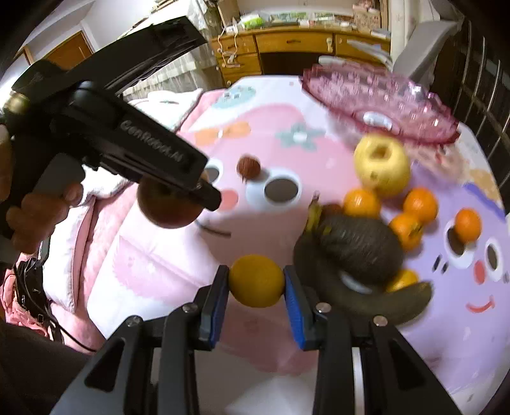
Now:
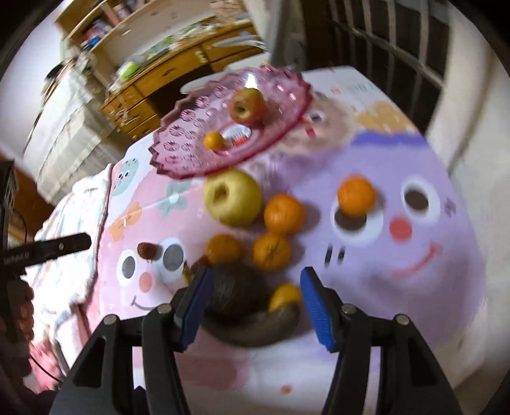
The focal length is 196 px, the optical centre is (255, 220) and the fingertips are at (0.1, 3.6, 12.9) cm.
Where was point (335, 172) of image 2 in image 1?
[453, 200]
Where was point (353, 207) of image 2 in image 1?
[467, 234]
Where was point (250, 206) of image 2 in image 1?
[402, 179]
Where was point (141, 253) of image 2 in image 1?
[242, 167]
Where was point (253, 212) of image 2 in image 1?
[403, 187]
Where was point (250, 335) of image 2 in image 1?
[373, 306]
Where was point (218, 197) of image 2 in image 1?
[375, 154]
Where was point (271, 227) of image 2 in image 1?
[413, 210]
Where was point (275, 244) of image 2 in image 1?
[419, 226]
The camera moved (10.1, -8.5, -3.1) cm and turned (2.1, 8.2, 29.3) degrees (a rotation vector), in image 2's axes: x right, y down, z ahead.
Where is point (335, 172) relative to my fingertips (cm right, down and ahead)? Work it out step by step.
In image 1: (453, 200)
Lens distortion: too large to triangulate
Depth by eye ≈ 23.7 cm
Right of the camera ≈ 10.5 cm
Down from the camera ≈ -6.2 cm
From the fingertips = (right, down, depth) − fingertips = (10.5, -6.2, 23.7) − (0.1, 3.6, 12.9) = (10.4, -9.8, 10.8) cm
Is that point where the fingertips would close? no
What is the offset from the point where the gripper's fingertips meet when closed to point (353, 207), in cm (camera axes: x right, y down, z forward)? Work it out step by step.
In image 1: (467, 234)
Lens distortion: too large to triangulate
Depth by eye ≈ 18.8 cm
Right of the camera ≈ 10.4 cm
Down from the camera ≈ -1.3 cm
From the fingertips = (right, down, depth) − fingertips = (10.4, -1.3, 18.8) − (0.1, 3.6, 12.9) = (10.3, -4.9, 5.9) cm
Is that point where the fingertips would close? no
